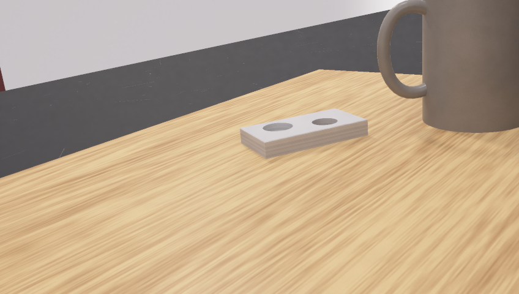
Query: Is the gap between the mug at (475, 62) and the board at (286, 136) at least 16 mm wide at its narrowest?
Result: yes
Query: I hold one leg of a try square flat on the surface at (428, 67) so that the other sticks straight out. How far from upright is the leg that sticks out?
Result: 90 degrees
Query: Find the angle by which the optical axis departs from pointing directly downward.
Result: 72 degrees
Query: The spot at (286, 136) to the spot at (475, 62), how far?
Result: 144 mm
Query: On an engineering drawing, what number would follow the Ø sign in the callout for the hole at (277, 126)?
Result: 23 mm
